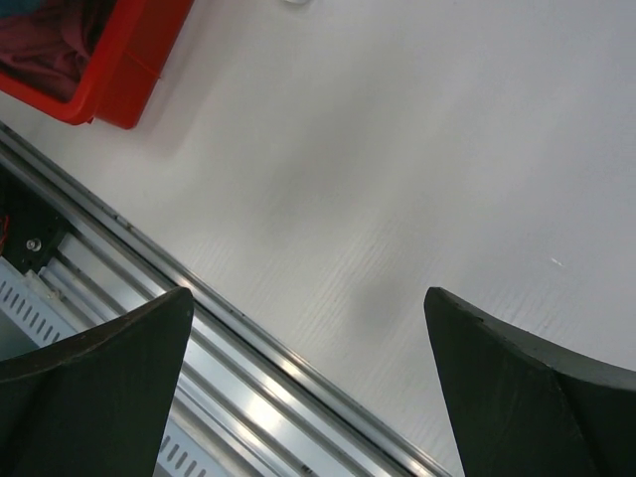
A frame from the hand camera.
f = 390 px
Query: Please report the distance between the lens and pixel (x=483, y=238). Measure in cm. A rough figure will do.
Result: Roughly 30 cm.
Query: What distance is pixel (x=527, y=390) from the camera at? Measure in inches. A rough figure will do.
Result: 3 in from the camera.
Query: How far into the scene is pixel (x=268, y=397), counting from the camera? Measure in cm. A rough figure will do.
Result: Maybe 33 cm.
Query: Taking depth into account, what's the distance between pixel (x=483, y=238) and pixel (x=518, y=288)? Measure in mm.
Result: About 45 mm, straight-line.
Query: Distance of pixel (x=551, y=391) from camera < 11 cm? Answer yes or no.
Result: Yes
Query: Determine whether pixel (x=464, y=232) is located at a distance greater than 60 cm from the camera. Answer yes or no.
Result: No
